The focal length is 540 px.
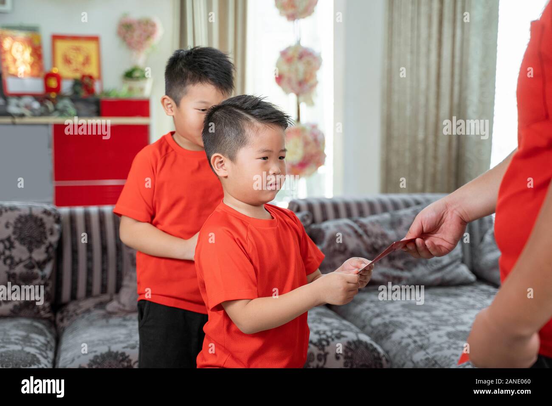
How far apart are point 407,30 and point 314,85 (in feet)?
5.66

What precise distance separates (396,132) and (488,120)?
673mm

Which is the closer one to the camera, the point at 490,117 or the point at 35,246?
the point at 35,246

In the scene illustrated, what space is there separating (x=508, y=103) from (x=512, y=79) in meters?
0.15

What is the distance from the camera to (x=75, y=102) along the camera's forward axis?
13.1ft

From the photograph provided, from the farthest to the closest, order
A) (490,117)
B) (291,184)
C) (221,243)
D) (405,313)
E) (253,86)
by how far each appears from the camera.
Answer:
1. (253,86)
2. (490,117)
3. (291,184)
4. (405,313)
5. (221,243)

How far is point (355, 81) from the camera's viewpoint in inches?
153

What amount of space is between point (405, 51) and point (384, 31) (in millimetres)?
243

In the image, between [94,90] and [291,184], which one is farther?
[94,90]

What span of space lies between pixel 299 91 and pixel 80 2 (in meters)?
2.90

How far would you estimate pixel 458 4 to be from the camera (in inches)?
129

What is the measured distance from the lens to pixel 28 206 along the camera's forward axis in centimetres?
194

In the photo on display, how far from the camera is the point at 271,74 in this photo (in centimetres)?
379

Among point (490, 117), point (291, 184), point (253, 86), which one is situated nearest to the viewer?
point (291, 184)

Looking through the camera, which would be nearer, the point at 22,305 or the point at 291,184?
the point at 22,305

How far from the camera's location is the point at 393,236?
7.09 feet

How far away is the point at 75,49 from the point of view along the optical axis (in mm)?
4148

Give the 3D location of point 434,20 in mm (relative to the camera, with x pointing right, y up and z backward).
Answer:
(1002, 1155, -3408)

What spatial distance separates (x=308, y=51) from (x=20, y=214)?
1.30 meters

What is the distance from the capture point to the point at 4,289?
186 cm

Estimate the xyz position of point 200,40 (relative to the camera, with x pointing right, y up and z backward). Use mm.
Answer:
(-517, 1104, -3678)

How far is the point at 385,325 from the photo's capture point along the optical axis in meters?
1.81

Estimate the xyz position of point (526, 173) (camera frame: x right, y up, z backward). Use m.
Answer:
(0.26, 0.03, -0.56)
